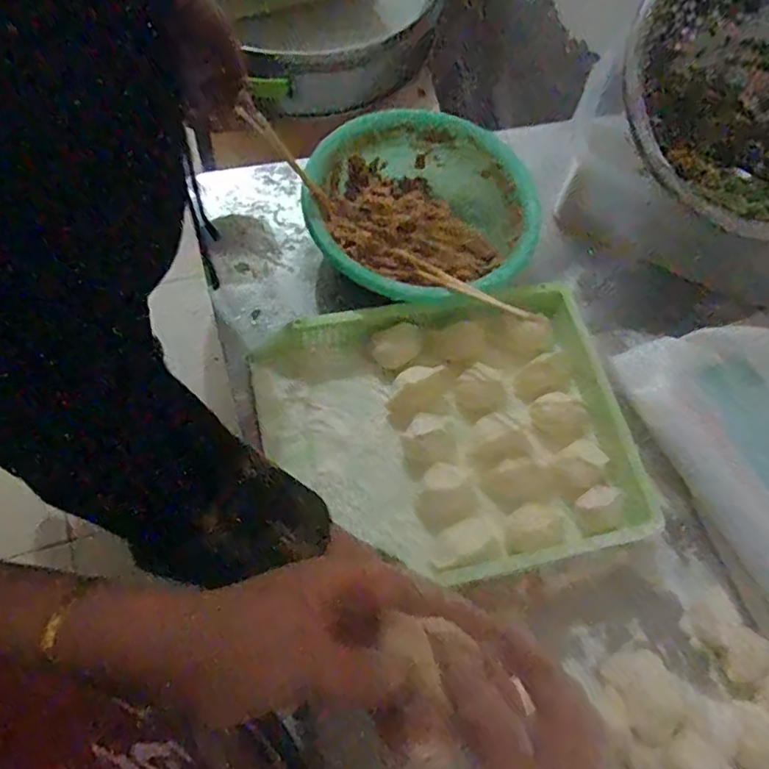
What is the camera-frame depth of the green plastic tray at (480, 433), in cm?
55.5
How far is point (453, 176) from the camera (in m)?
0.61
